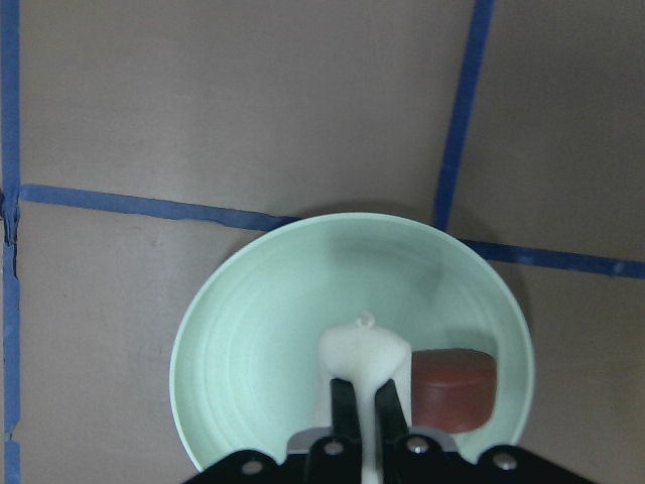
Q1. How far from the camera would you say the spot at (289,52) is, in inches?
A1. 9.5 inches

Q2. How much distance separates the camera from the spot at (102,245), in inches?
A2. 10.4 inches

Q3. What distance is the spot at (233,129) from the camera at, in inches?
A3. 9.8 inches

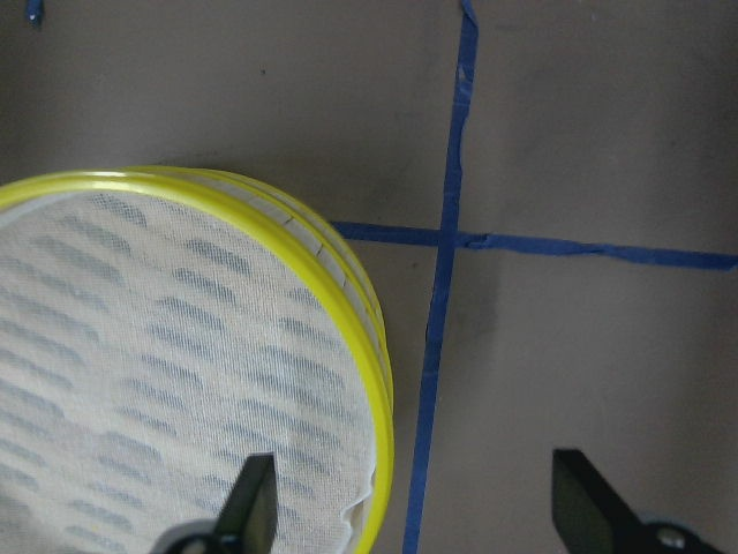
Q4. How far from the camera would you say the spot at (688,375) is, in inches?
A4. 13.1 inches

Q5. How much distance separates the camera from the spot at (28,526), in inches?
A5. 10.1 inches

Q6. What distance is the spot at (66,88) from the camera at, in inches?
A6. 11.9 inches

